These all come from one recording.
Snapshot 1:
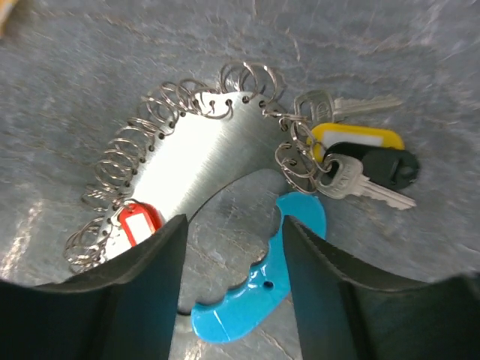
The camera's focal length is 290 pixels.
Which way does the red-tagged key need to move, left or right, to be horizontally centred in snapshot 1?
right

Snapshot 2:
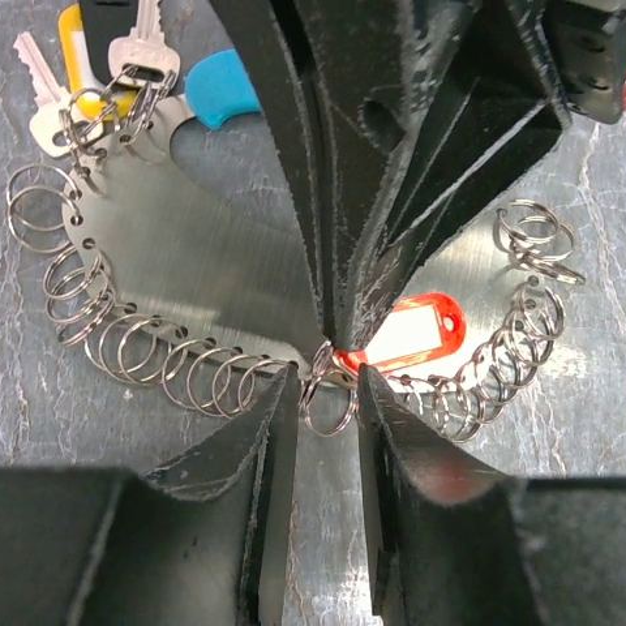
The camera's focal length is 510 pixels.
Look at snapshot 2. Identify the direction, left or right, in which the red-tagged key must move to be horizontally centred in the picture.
left

